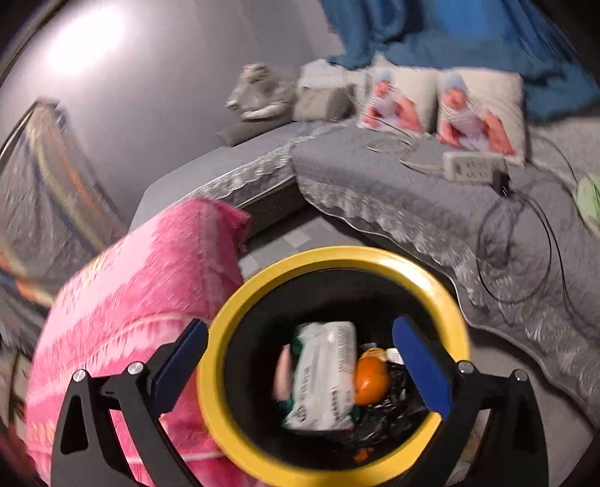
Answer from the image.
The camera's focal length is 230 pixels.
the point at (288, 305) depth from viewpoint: 308 millimeters
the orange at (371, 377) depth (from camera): 242 millimeters
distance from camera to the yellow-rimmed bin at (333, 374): 255 millimeters
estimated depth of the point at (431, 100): 719 millimeters
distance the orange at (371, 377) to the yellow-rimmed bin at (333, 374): 46 millimeters
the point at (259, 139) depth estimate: 1415 millimeters
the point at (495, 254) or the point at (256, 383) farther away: the point at (495, 254)
